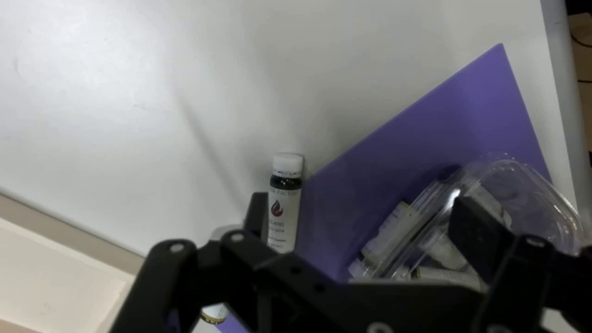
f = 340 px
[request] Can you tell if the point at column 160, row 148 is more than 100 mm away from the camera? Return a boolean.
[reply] True
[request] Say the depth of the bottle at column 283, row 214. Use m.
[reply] Somewhere near 0.243 m.
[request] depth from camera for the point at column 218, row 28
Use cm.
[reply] Close to 22.6 cm.
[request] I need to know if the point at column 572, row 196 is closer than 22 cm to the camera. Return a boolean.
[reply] False
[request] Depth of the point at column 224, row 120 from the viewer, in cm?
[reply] Estimated at 24.2 cm.
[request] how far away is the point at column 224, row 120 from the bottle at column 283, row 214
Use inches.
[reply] Around 3.1 in.
